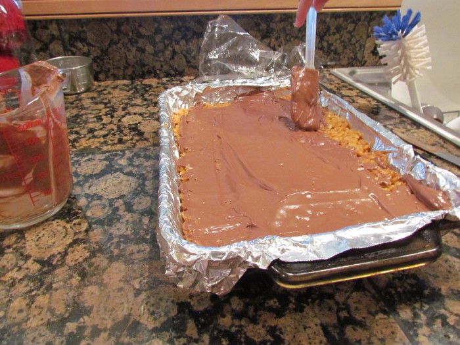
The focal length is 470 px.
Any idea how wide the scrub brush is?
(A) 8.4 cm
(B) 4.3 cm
A

